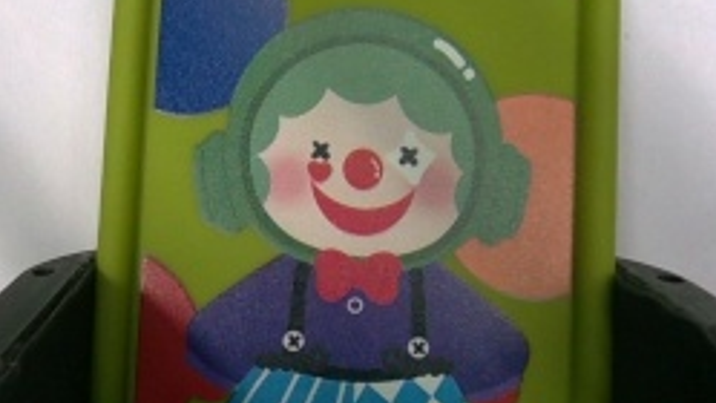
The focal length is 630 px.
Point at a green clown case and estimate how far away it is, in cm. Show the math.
Pixel: (355, 225)
Endpoints: (101, 234), (610, 243)
Span in the image = sqrt((610 - 101)^2 + (243 - 234)^2) = 509 px
Actual span ≈ 6.6 cm
Distance = focal length * actual span / span in the image = 630 * 6.6 / 509 = 8.2 cm
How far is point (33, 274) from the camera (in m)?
0.080
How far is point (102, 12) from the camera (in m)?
0.105
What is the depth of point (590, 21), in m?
0.082
